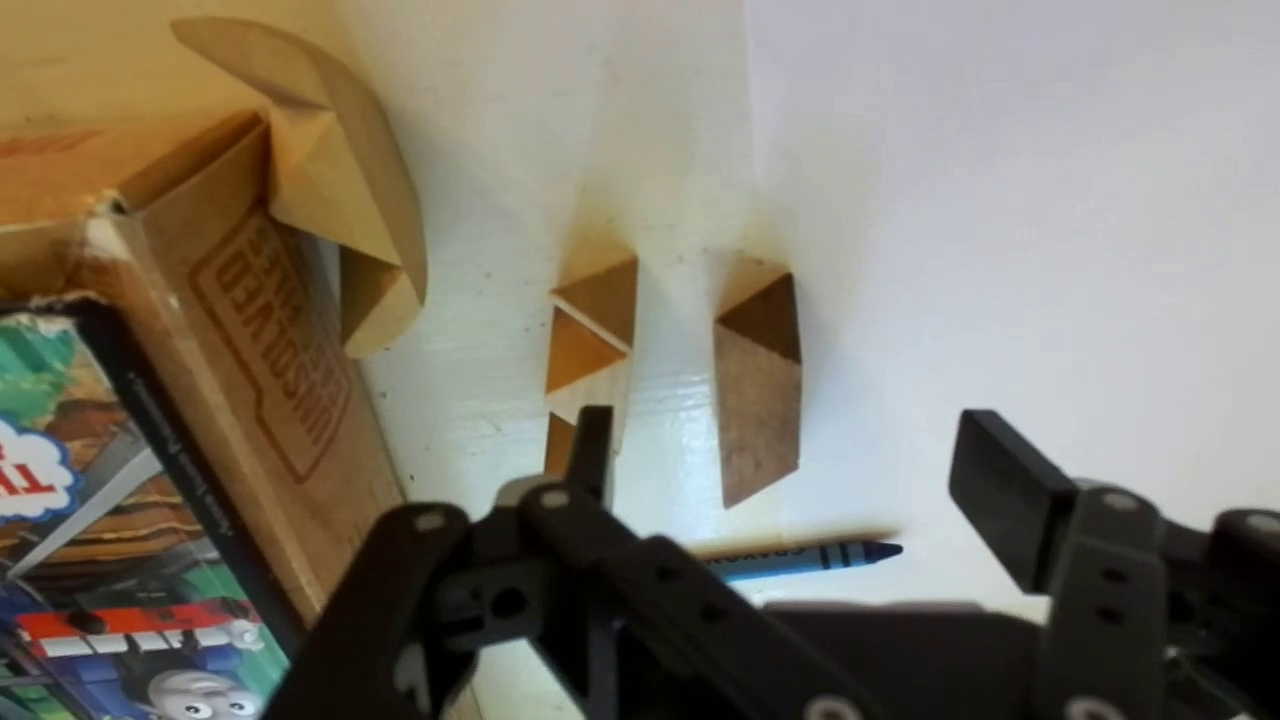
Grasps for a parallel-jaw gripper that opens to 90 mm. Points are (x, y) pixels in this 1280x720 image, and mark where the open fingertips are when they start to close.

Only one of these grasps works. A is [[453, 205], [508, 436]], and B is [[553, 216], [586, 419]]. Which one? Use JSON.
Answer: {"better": "B", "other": "misses"}

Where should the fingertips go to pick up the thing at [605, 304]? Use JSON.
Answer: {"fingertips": [[520, 323], [665, 330]]}

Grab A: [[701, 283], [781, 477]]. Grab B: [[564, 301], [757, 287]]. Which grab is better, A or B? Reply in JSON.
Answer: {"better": "A", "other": "finger_hits_object"}

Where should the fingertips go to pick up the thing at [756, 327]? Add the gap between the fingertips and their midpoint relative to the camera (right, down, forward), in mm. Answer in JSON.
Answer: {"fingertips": [[673, 396], [835, 384]], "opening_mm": 44, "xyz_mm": [30, 8, 202]}

